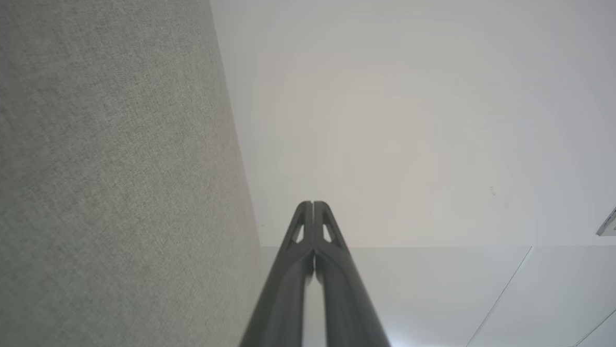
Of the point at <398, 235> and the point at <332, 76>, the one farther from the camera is the point at <398, 235>.
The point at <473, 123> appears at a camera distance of 509 millimetres.
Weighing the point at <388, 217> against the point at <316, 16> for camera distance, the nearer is the point at <316, 16>.
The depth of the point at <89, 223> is 151 millimetres.
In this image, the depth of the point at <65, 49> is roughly 134 millimetres.
